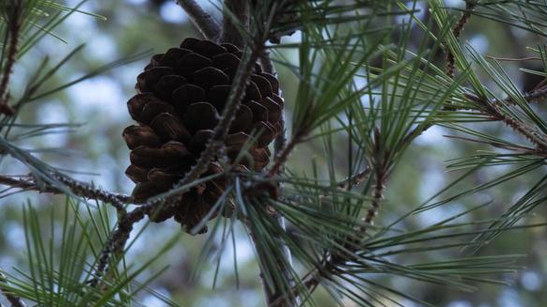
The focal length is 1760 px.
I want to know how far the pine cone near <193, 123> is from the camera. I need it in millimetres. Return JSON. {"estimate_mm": 729}
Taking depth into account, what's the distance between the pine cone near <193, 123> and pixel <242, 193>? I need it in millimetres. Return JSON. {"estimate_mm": 69}
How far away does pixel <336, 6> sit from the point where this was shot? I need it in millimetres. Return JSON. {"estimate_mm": 681}
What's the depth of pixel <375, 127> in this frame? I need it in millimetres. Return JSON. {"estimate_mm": 696}
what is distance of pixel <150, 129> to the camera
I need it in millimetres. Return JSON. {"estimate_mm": 725}
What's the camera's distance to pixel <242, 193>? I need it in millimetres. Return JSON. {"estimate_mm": 674}
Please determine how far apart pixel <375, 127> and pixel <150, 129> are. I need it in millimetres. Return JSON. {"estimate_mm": 97}
